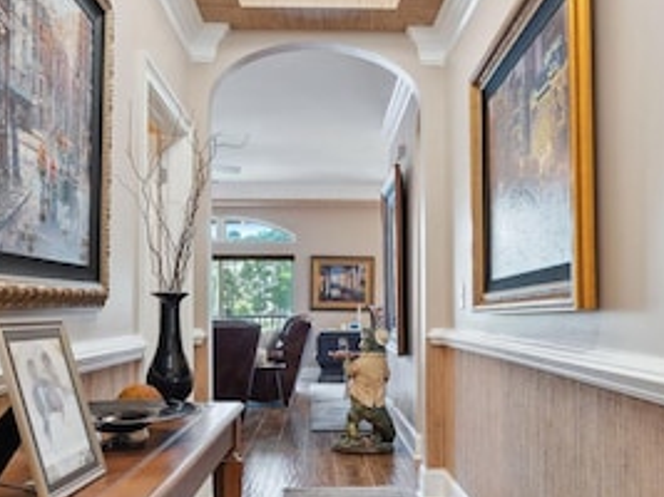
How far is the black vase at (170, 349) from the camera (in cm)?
207.2
